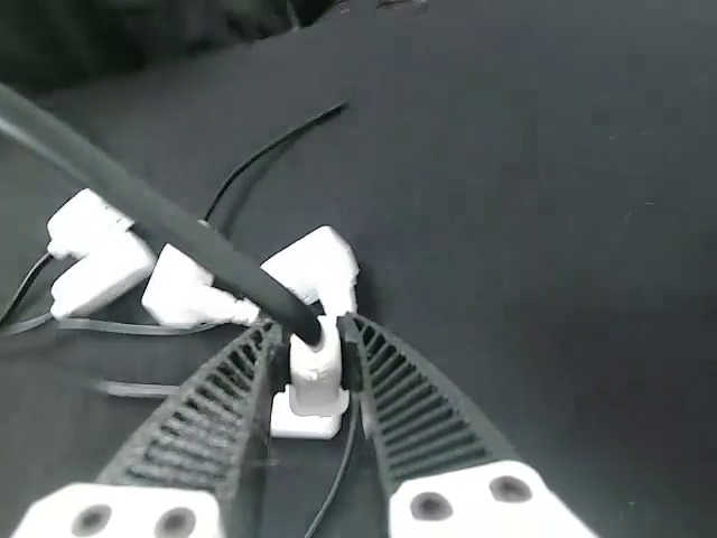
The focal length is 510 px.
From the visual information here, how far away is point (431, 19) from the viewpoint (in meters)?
0.358

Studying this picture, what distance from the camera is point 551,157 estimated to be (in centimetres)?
27.8

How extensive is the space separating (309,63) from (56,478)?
297mm

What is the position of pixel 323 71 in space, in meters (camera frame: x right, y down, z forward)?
(-0.020, -0.133, 0.358)

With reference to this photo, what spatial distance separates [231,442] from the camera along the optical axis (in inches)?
3.46

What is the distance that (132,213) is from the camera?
0.082 m

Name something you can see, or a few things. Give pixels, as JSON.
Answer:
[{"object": "thick black cable", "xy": [147, 191]}]

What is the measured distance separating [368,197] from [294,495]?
16.0 centimetres

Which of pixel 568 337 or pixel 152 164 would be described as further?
pixel 152 164

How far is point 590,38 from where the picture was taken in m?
0.314

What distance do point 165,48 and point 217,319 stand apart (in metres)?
0.261

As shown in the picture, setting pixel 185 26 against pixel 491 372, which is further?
pixel 185 26

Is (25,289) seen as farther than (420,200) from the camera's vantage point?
Yes

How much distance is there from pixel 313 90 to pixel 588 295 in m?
0.222

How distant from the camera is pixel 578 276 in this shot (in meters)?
0.242

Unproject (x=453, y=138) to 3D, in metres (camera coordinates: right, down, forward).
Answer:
(0.060, -0.073, 0.301)

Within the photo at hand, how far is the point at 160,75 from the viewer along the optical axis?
1.307 ft

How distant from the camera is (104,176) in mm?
78
